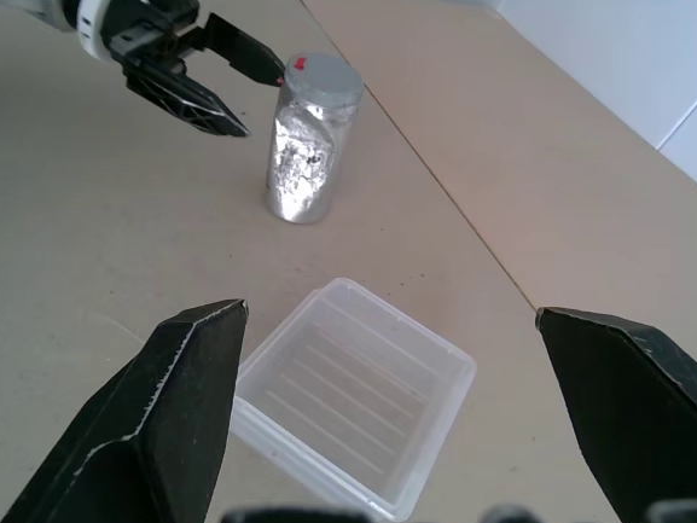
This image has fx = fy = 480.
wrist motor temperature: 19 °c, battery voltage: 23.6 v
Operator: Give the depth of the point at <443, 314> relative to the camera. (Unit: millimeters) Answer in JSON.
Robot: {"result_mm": 338}
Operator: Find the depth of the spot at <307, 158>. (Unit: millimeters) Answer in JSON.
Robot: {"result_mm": 320}
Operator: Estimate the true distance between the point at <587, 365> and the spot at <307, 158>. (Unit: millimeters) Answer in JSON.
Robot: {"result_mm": 261}
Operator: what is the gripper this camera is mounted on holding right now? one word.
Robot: nothing
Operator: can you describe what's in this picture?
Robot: a clear plastic box sits on a beige surface between two dark gripper fingers, with a shiny silver cylinder and another robot gripper near the top.
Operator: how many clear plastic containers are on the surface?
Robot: there is one clear plastic container.
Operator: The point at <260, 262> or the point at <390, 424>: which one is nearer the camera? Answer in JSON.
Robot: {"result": "point at <390, 424>"}
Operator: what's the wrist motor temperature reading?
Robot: the wrist motor temperature is 19 °c.
